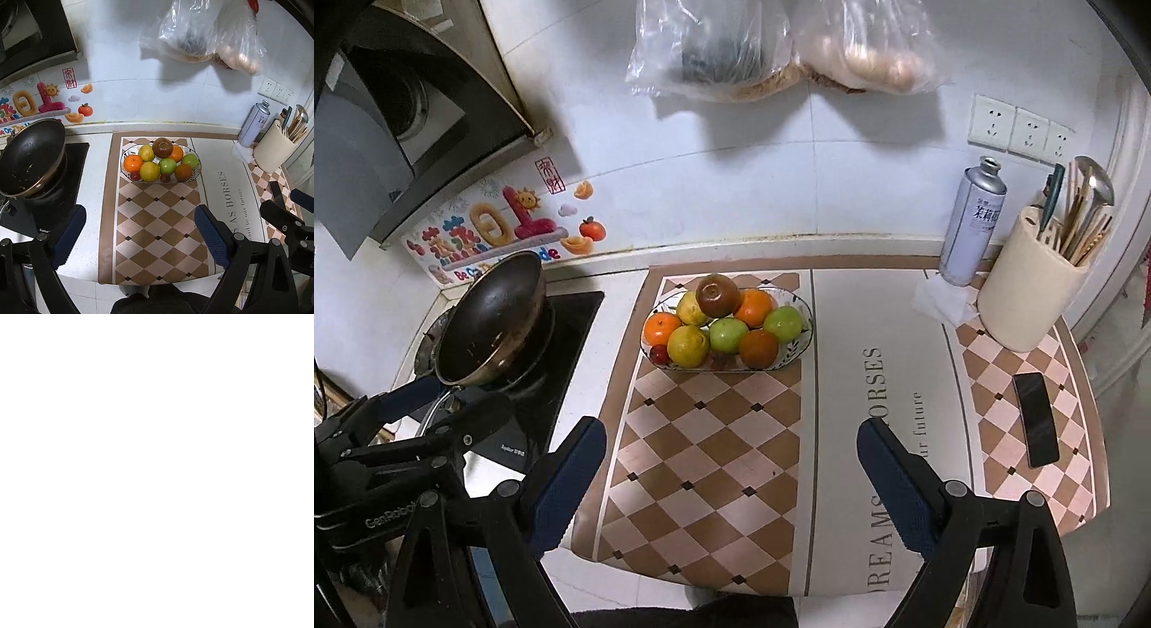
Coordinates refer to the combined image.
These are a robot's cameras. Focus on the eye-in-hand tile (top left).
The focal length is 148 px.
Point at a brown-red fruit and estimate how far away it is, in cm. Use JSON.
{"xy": [162, 147], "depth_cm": 44.1}
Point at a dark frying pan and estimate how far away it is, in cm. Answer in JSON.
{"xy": [30, 156], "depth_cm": 46.5}
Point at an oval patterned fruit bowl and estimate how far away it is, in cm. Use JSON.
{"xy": [197, 167], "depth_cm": 48.9}
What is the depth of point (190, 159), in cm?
46.7
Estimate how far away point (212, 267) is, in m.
0.317
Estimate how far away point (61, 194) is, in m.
0.447
